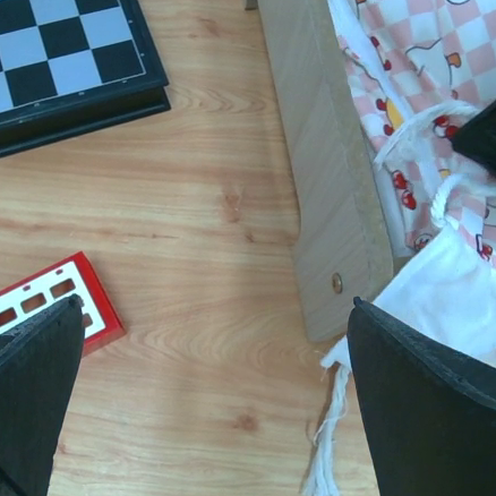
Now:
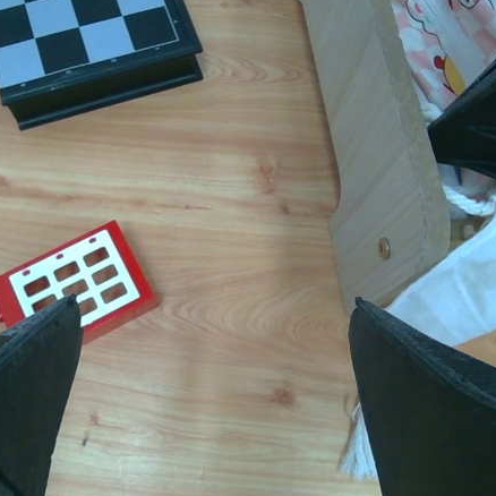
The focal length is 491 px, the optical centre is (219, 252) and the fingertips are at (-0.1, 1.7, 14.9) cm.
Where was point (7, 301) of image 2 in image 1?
out of view
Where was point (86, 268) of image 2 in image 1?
[53, 300]
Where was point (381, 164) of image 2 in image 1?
[332, 203]
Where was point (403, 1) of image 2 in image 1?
[343, 51]
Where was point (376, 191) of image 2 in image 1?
[330, 227]
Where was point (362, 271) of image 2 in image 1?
[320, 301]
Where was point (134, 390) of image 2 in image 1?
[101, 418]
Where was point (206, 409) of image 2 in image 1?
[171, 436]
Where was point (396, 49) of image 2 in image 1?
[344, 94]
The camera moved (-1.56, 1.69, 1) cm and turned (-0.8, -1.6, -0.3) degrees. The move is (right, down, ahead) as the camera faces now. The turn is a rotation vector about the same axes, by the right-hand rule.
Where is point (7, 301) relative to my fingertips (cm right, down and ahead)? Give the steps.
Same point in image 1: out of view, so can't triangulate
Estimated depth ≈ 32.6 cm
Right of the camera = (x − centre x) × depth / focal length = (7 − 219) × 32.6 / 491 = -14.1 cm
Down from the camera = (y − centre y) × depth / focal length = (301 − 252) × 32.6 / 491 = 3.3 cm
From the fingertips = (right, down, depth) − fingertips = (-14.1, 3.3, 32.6) − (-0.1, 1.7, 14.9) = (-14.0, 1.6, 17.7) cm
Between the fingers? no
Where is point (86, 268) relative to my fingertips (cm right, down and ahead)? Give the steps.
Same point in image 1: (53, 300)
Lens distortion: small
Without the rotation = (53, 300) rotated by (0.8, 1.6, 0.3) degrees = (68, 292)
Disparity in y = 292 − 268 = 24 px
Pixels from centre = 292 − 252 = 40 px
Depth = (focal length × move down − pixels from centre × move ahead) / disparity = (491 × 1.69 − 40 × 1) / 24 = (829.79 − 40) / 24 = 789.79 / 24 = 32.9 cm
Right of the camera = (x − centre x) × depth / focal length = (86 − 219) × 32.9 / 491 = -8.9 cm
Down from the camera = (y − centre y) × depth / focal length = (268 − 252) × 32.9 / 491 = 1.1 cm
From the fingertips = (right, down, depth) − fingertips = (-8.9, 1.1, 32.9) − (-0.1, 1.7, 14.9) = (-8.8, -0.6, 18.0) cm
Between the fingers? no
